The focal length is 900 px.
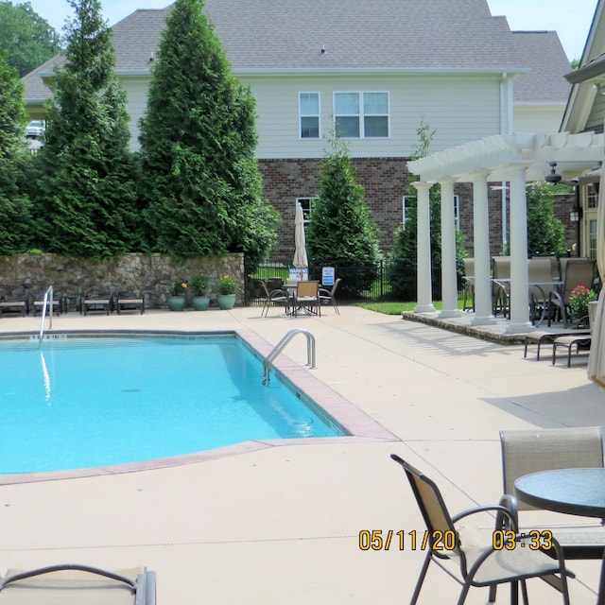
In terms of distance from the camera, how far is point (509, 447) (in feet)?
13.3

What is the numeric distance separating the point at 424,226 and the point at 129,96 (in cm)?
1237

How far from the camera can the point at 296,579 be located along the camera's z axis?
4281 millimetres

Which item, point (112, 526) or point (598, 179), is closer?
point (112, 526)

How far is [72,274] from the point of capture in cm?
2350

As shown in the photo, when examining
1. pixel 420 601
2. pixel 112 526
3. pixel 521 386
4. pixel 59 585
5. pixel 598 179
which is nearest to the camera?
pixel 59 585

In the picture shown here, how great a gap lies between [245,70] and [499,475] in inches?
879

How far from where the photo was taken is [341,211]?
2434 cm

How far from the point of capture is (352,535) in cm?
492

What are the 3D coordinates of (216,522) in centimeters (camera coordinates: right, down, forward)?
(-50, 127, 518)

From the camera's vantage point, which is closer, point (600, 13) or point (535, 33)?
point (600, 13)

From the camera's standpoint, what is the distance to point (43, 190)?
23125 mm

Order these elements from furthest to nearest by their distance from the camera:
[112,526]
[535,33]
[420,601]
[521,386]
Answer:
[535,33] > [521,386] > [112,526] > [420,601]

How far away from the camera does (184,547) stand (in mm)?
4754

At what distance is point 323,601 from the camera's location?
4.02 meters

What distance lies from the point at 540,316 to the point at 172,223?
10.4m

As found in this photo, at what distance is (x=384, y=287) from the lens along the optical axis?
24891 millimetres

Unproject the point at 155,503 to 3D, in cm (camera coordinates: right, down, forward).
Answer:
(-91, 125, 558)

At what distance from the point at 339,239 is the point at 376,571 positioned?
66.4ft

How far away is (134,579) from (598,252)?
14.4 ft

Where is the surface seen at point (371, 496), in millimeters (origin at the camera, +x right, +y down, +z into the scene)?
(437, 1222, 5645)

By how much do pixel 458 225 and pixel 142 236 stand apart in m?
9.69

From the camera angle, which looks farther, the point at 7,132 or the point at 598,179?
the point at 7,132
